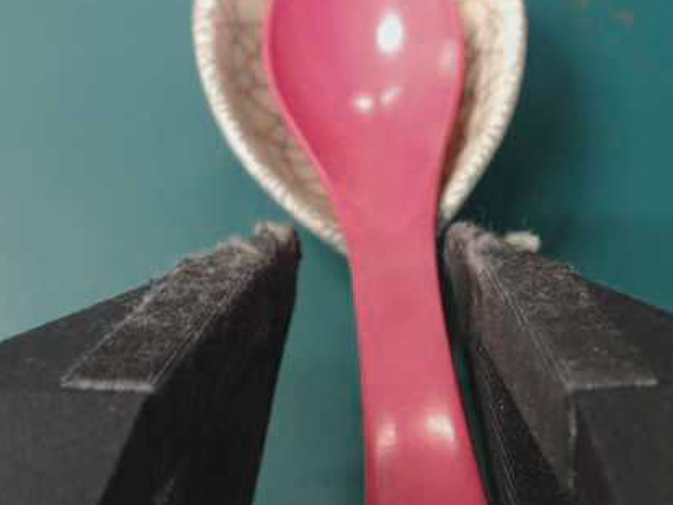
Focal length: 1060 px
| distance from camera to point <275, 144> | 19.5 cm |
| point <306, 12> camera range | 20.5 cm |
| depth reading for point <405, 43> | 19.8 cm |
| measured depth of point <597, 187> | 20.6 cm |
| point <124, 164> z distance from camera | 21.5 cm |
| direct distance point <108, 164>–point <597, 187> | 9.7 cm |
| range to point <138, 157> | 21.6 cm |
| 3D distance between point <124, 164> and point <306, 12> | 4.8 cm |
